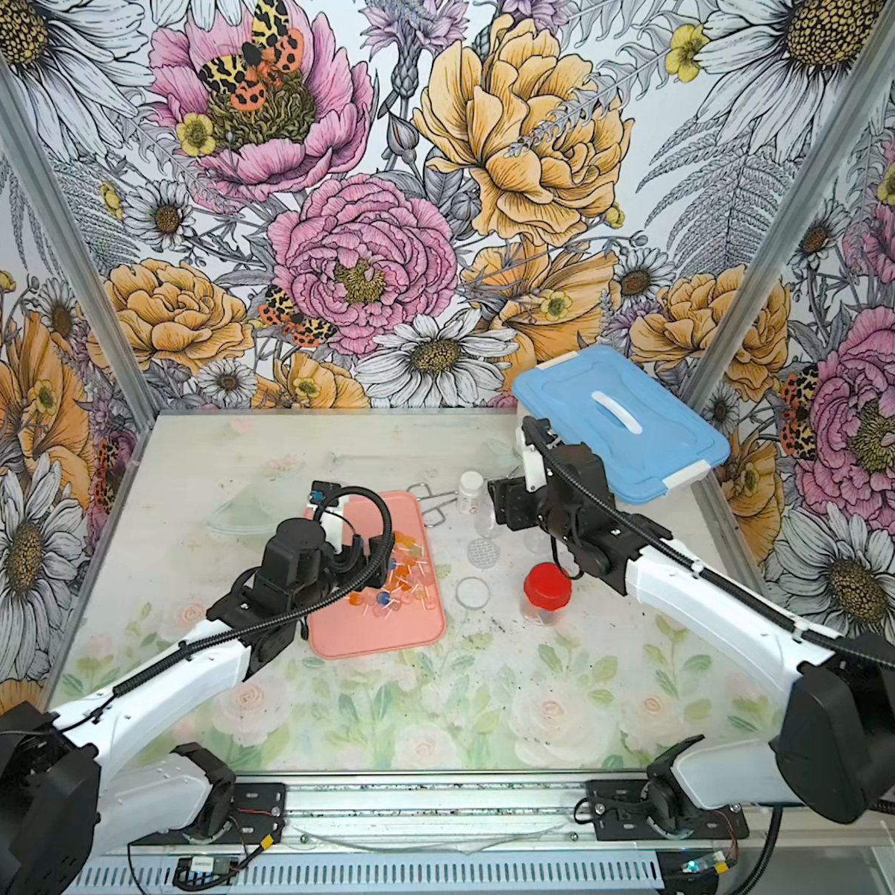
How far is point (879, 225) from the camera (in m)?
0.79
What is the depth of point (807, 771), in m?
0.45
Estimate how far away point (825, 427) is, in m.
0.89
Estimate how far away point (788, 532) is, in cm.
97.3
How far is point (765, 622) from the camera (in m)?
0.48
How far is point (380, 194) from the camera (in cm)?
92.5
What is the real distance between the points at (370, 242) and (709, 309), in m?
0.66
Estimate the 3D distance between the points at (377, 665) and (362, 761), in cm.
13.9
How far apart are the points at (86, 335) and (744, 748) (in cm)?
115.3
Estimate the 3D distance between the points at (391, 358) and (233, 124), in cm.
49.8
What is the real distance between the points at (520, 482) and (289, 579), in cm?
33.4
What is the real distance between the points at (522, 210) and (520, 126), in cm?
12.9
